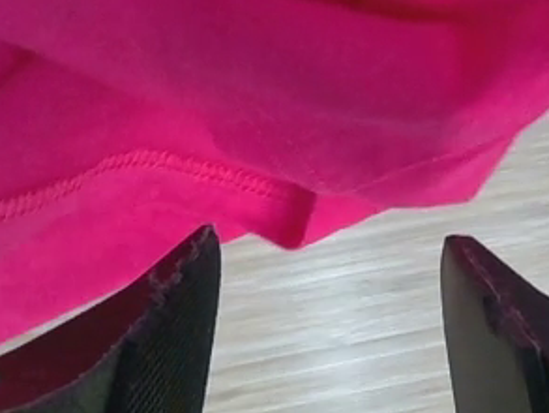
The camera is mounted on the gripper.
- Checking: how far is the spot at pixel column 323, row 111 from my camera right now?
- approximately 5.8 inches
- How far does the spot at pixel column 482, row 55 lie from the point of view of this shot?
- approximately 5.5 inches
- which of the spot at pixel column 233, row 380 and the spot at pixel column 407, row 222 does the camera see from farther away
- the spot at pixel column 233, row 380
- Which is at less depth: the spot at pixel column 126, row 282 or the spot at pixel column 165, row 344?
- the spot at pixel column 165, row 344
